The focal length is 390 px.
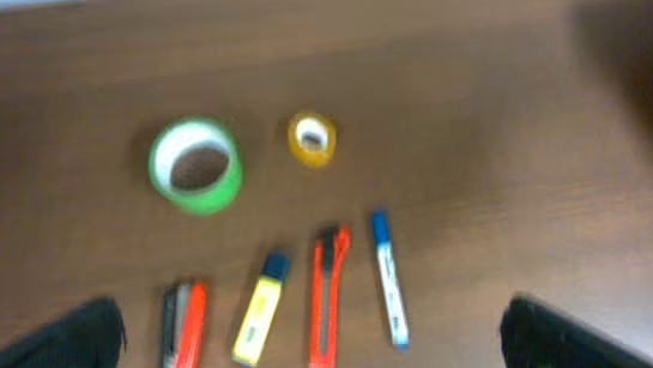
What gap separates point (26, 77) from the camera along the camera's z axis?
471mm

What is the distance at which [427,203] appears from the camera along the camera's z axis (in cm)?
45.5

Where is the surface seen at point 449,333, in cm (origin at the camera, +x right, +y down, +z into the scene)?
(12.9, 15.7, 41.2)

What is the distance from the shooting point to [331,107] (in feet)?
1.591

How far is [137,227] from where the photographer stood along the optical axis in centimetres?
42.4

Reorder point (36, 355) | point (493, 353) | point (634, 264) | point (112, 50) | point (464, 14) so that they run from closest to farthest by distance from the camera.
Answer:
point (36, 355), point (493, 353), point (634, 264), point (112, 50), point (464, 14)

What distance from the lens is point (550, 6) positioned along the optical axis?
1.830ft

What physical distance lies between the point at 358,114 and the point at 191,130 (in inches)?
7.90

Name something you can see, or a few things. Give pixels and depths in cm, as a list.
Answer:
- blue marker (386, 278): 41.3 cm
- green tape roll (195, 167): 44.9 cm

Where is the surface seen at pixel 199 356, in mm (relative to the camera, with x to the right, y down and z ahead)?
(-128, 174, 389)

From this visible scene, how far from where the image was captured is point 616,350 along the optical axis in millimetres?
68

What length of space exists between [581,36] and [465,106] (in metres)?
0.215

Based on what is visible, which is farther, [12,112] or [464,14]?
[464,14]

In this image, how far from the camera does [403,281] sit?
0.426 meters

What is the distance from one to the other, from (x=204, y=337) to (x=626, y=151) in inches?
21.54

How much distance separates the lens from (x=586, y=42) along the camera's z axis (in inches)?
21.33

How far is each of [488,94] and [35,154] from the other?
0.560 m

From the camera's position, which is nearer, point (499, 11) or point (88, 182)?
point (88, 182)
